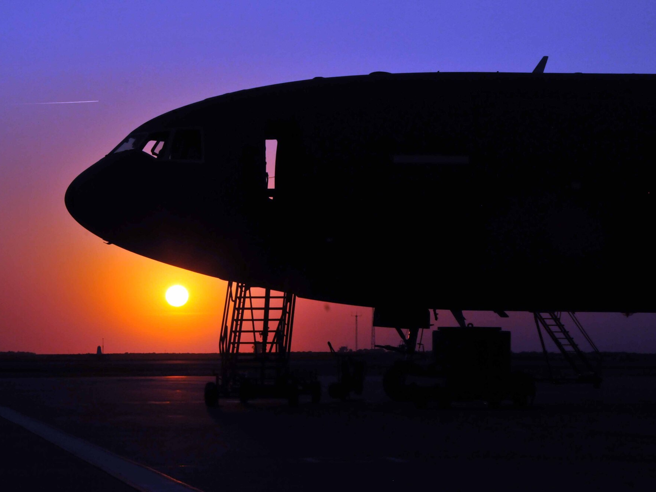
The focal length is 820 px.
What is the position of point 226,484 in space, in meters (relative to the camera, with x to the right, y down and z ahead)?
(-1.08, 2.52, 8.73)

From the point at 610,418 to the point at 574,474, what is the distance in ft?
31.0

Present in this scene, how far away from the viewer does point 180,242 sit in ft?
53.2

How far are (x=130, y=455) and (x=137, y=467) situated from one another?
124 cm

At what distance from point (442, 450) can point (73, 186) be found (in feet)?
29.5

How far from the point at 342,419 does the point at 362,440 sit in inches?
161

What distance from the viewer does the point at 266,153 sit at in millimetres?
15409

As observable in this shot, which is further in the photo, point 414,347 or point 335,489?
point 414,347

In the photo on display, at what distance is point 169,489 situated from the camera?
835 cm

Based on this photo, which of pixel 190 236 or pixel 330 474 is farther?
pixel 190 236

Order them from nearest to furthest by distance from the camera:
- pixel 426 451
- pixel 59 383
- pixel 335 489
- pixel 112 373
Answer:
pixel 335 489 < pixel 426 451 < pixel 59 383 < pixel 112 373

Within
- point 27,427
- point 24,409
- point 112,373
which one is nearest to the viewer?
point 27,427

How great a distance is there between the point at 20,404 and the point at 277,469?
595 inches

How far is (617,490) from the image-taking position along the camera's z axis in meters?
8.48

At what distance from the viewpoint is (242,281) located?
1837 cm

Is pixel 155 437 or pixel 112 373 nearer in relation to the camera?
pixel 155 437

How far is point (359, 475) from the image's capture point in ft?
30.7

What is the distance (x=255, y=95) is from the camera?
1606cm

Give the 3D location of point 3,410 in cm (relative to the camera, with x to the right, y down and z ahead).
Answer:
(-784, 398, 2008)

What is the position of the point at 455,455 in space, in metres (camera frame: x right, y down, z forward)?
(1.74, 2.87, 11.26)

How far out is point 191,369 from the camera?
65.0 metres

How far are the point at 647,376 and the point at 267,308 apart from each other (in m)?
35.7

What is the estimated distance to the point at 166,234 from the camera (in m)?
16.0
